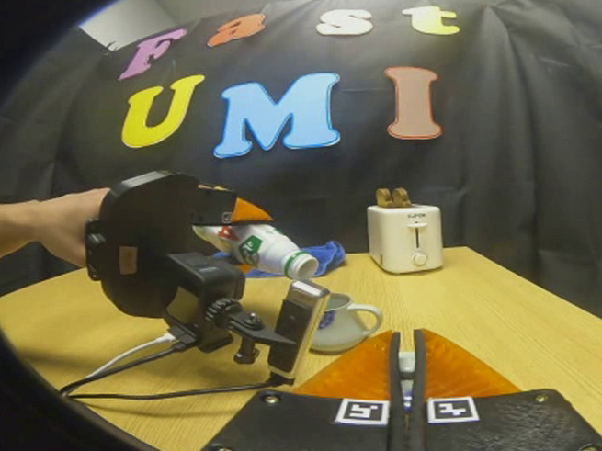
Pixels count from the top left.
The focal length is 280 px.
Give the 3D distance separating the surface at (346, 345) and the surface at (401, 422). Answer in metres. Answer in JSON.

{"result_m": 0.246}

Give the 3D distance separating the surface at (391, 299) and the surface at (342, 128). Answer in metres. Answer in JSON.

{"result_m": 0.550}

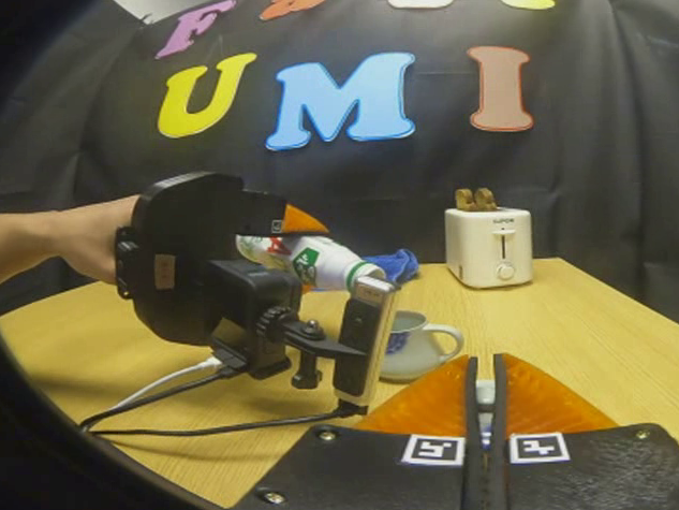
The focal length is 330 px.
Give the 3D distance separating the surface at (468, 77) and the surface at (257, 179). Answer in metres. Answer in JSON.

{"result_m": 0.609}

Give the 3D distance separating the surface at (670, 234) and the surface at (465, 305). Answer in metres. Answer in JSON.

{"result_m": 0.487}

